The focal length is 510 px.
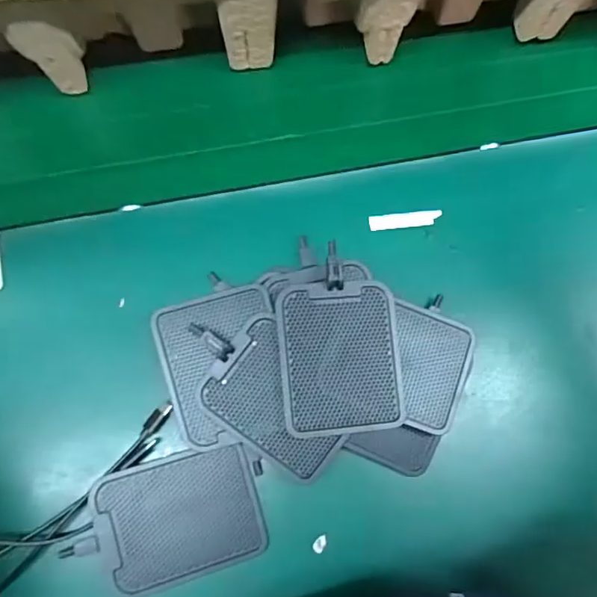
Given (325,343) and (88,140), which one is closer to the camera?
(325,343)

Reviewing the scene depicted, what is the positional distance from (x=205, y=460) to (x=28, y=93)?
0.304m

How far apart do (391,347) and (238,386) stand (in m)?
0.105

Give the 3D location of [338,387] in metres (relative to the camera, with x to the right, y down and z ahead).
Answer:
(0.028, 0.061, 0.336)

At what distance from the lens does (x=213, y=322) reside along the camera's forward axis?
1.120ft

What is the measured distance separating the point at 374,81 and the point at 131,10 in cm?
20.7

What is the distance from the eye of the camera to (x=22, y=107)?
16.44 inches

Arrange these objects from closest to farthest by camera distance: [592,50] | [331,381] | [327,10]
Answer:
[331,381], [327,10], [592,50]

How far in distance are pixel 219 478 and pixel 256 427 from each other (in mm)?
44

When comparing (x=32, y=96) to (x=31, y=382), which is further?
(x=31, y=382)

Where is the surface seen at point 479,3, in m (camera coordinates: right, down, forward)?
(0.142, -0.225, 0.408)

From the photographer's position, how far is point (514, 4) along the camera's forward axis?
0.424m

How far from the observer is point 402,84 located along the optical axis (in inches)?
18.76

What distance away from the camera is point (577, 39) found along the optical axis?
0.445m

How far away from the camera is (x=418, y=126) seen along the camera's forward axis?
50.8 cm

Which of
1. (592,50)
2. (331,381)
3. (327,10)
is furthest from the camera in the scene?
(592,50)

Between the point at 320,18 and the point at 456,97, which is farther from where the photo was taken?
the point at 456,97

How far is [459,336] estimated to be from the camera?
1.150ft

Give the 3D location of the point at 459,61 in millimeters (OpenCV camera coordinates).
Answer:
(143, -204, 459)

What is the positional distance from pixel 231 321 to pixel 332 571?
0.595 feet

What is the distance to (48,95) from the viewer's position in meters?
0.426

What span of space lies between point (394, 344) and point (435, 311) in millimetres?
43

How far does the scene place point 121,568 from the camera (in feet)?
1.048
